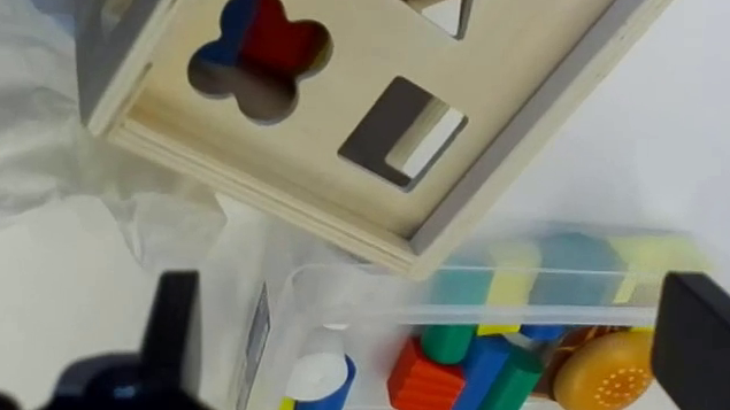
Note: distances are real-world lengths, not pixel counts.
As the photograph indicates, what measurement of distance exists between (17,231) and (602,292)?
29.5 cm

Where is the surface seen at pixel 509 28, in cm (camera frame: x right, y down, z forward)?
(4.6, -5.8, 28.2)

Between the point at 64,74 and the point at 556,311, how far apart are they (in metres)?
0.24

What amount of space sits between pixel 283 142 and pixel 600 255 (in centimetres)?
27.6

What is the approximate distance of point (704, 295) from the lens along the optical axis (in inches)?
6.07

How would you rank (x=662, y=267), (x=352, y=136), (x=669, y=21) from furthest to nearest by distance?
(x=662, y=267)
(x=669, y=21)
(x=352, y=136)

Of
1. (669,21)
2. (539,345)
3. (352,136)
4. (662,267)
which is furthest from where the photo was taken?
(539,345)

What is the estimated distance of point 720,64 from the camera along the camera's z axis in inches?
19.54

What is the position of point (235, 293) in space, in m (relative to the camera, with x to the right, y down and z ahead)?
(-0.075, 0.051, 0.477)

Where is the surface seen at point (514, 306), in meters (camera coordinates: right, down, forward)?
(0.067, 0.046, 0.395)

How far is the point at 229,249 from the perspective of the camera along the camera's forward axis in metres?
0.46

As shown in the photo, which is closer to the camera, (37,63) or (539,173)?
(37,63)

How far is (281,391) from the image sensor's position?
1.480ft

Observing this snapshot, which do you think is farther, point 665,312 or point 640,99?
point 640,99

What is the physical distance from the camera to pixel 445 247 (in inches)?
12.26

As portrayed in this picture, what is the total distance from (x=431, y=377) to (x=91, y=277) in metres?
0.21

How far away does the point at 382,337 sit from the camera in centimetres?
52.7

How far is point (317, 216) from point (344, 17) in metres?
0.07

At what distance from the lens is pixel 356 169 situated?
11.57 inches

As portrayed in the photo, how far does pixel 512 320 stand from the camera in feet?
1.27

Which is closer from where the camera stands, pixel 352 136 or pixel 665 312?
pixel 665 312

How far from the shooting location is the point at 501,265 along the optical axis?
1.514 feet

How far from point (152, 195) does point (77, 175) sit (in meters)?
0.04
